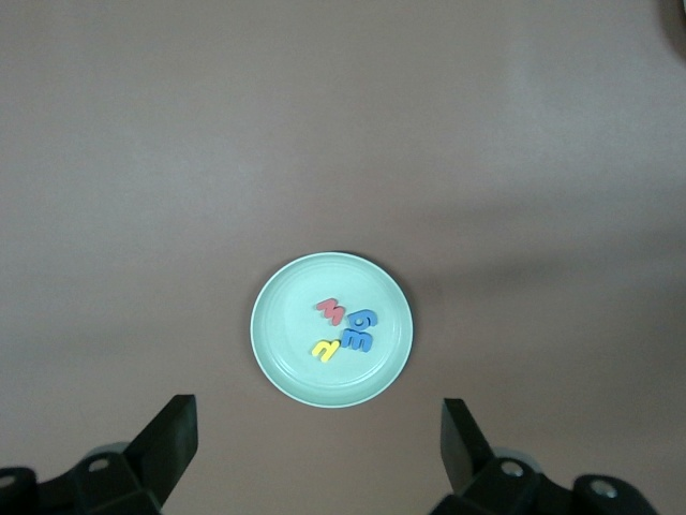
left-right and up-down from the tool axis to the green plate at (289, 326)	left: 6.2 centimeters; down: 5.2 centimeters
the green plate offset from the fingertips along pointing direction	36.4 centimeters
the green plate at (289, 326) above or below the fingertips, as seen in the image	above
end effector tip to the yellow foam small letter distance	37.0 centimeters
